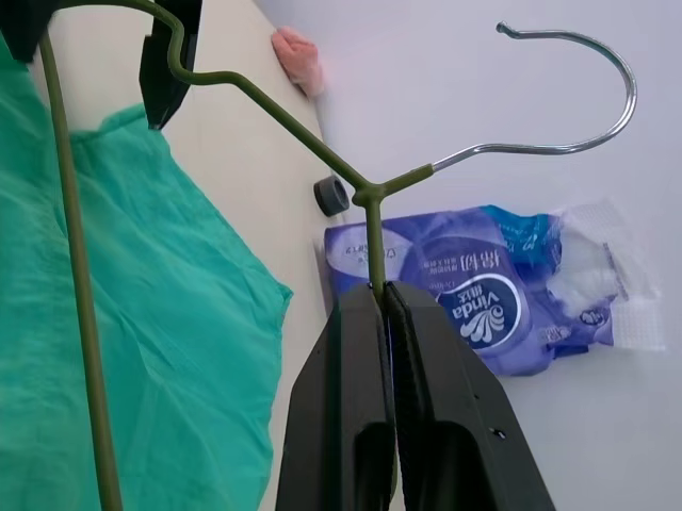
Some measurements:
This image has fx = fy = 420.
The point at (380, 282) has a depth from the camera of 10.1 centimeters.
From where the picture was taken, the point at (438, 294) is about 60.5 centimeters away.
Of the point at (199, 416) and the point at (581, 220), the one sitting further away is the point at (581, 220).
Seen from the camera, the point at (49, 426) lies at a depth of 20.2 centimeters.
